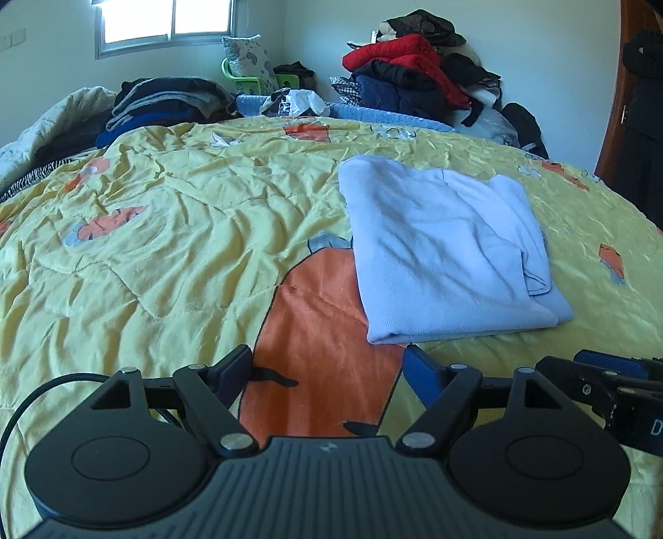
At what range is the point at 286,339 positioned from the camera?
167 mm

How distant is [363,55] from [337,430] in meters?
1.789

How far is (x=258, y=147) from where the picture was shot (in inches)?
16.05

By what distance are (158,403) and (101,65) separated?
2.094 metres

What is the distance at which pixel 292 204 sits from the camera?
0.942 ft

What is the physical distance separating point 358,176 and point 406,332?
6.43 inches

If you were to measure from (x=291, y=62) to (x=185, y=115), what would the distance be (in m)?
2.290

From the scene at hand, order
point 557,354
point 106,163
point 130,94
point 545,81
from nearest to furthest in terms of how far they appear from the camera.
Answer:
1. point 557,354
2. point 106,163
3. point 130,94
4. point 545,81

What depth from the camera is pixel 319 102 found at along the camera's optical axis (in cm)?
71.8

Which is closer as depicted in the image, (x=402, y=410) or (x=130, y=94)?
(x=402, y=410)

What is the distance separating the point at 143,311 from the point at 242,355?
92mm

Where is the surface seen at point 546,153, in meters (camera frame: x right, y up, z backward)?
(1.308, 0.730, -1.413)

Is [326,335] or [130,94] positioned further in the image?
[130,94]

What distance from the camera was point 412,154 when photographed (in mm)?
468

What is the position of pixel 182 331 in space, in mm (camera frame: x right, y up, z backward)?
(-84, -32, -163)

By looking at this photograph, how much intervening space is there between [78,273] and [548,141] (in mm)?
2241

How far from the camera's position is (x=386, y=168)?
0.314m

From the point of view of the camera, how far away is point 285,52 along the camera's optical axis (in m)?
2.202

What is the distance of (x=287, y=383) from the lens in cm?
14.6

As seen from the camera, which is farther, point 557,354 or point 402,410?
point 557,354

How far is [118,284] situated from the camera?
0.186 meters

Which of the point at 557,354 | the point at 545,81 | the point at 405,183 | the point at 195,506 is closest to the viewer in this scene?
the point at 195,506

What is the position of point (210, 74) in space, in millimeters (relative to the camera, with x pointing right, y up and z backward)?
(-856, 1461, -1784)
